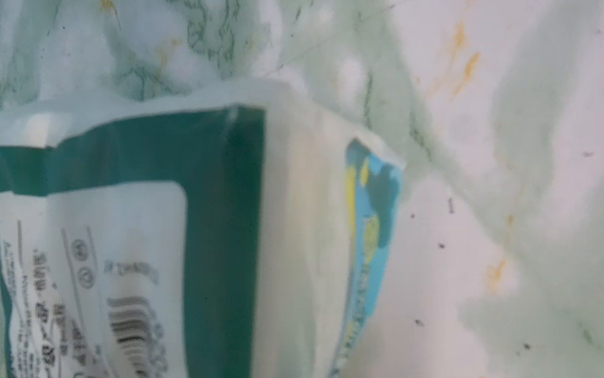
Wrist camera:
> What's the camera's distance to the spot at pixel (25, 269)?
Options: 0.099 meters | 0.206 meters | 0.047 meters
0.099 meters
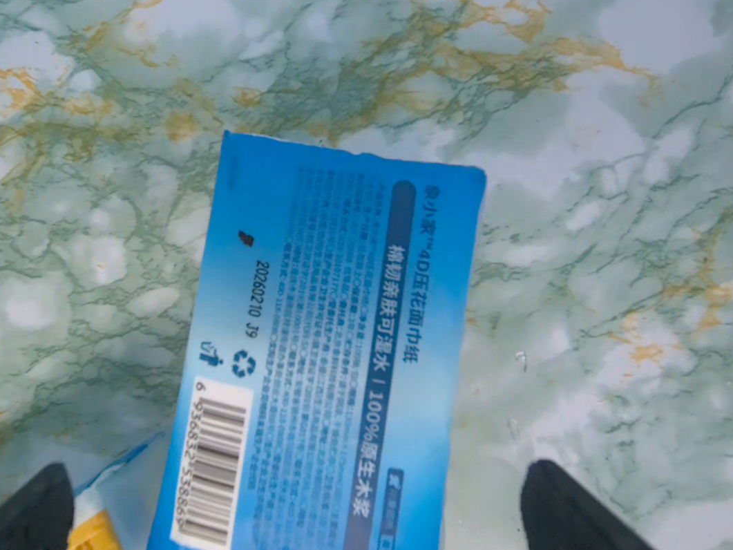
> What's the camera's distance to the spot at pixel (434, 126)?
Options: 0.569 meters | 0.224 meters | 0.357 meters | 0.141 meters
0.224 meters
